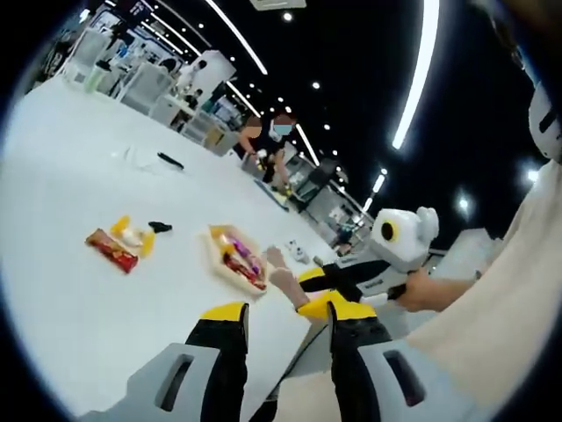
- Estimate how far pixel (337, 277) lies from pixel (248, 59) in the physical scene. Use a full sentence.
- distance from pixel (248, 59) to pixel (337, 277) is roughly 544.5 centimeters
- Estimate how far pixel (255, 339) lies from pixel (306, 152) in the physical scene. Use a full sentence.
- distance from pixel (306, 152) to pixel (255, 339) is roughly 569.7 centimeters
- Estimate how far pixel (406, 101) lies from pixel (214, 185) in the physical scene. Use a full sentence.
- distance from pixel (214, 185) to pixel (406, 101) is roughly 216.1 centimeters
